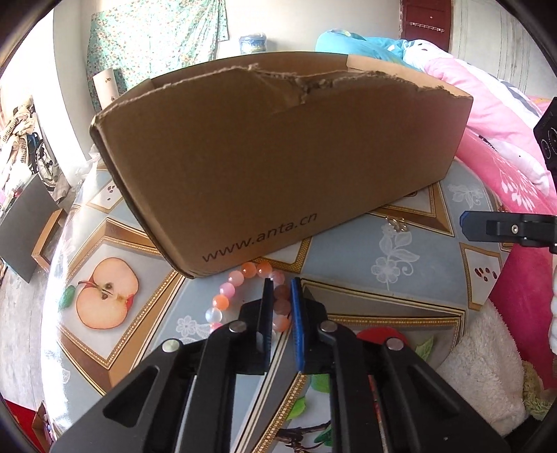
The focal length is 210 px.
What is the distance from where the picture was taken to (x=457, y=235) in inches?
6.07

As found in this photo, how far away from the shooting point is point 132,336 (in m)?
0.11

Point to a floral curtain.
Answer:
(157,45)

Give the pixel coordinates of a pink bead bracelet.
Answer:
[240, 279]

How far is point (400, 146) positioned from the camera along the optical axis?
12.0 cm

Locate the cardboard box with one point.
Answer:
(279, 167)

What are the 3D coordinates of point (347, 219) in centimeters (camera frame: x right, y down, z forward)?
(5.3, -1.2, 15.9)

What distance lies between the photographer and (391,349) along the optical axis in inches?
2.42

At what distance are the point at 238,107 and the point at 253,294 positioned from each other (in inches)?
4.11

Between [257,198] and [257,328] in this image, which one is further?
[257,198]

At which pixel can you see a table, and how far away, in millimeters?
(411, 279), 131 millimeters

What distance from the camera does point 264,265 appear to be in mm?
138

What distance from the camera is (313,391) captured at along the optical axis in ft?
0.30

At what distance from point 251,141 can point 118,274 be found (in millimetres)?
148

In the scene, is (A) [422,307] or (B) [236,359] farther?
(A) [422,307]

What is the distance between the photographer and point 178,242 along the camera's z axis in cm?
10.1

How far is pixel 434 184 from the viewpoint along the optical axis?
201mm

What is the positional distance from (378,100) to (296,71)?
227mm

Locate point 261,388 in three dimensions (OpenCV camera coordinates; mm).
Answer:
(-9, 82, 93)

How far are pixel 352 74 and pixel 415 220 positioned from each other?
0.14 meters

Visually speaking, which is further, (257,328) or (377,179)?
(377,179)
